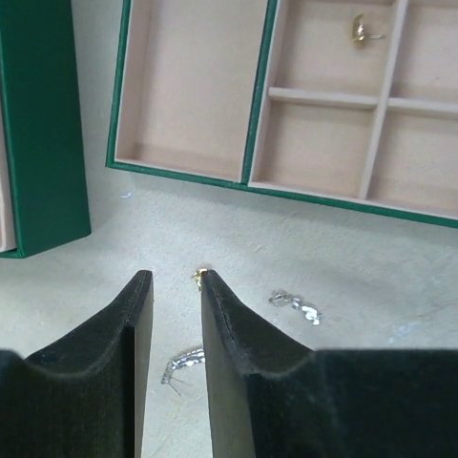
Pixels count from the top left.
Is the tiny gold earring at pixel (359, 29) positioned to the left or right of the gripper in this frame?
right
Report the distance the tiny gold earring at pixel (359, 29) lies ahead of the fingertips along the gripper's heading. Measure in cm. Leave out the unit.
9.0
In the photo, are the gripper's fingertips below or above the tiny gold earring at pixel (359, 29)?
below
